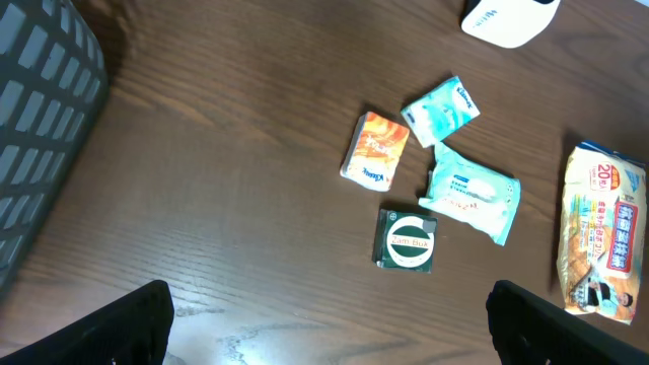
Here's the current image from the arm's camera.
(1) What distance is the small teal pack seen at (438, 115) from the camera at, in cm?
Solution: 36.7 cm
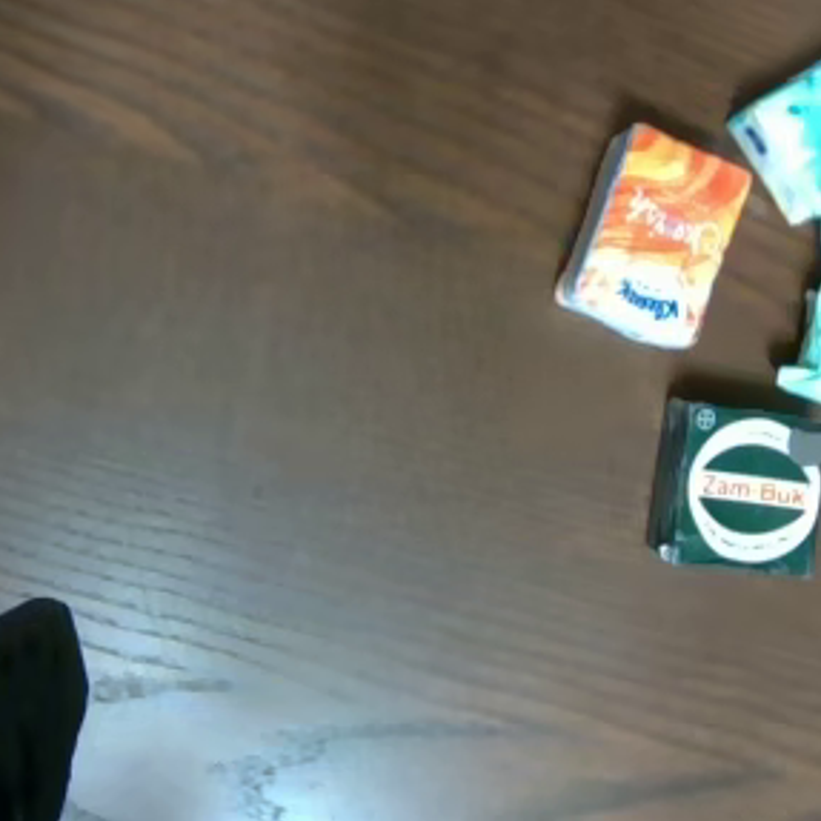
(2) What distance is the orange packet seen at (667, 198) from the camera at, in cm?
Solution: 35.1 cm
